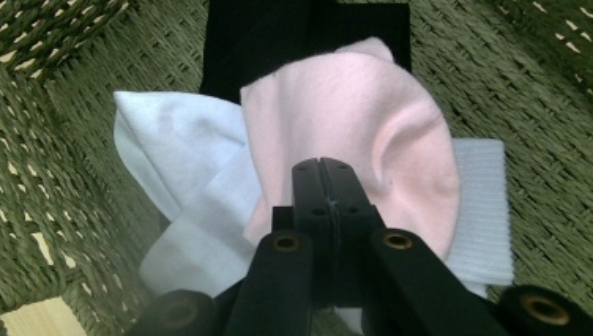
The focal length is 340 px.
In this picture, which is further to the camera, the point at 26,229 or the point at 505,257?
the point at 505,257

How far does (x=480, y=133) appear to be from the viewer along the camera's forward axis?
0.608ft

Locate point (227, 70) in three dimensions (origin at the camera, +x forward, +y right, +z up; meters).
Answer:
(0.184, -0.037, 0.053)

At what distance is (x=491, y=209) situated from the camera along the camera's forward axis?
163 mm

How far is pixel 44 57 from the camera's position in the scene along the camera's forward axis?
8.24 inches

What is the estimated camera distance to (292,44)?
0.18m

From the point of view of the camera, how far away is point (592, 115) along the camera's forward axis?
0.18m

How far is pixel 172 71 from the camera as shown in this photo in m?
0.21

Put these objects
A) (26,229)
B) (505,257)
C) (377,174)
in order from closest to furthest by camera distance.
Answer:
(377,174)
(26,229)
(505,257)

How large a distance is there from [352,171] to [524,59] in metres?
0.15

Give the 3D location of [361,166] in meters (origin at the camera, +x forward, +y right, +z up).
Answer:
(0.108, 0.021, 0.001)

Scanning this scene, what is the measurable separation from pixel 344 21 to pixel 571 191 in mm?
148

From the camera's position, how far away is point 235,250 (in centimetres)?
17.6

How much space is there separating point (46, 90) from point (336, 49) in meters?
0.19

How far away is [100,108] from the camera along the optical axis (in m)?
0.22

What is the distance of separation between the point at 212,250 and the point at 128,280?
45 mm

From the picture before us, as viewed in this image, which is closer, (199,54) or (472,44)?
(472,44)

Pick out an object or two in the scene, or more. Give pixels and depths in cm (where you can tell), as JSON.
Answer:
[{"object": "white sock", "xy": [175, 144], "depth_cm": 17.8}, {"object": "black sock", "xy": [272, 26], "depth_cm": 18.0}, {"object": "pink sock", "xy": [350, 112]}]
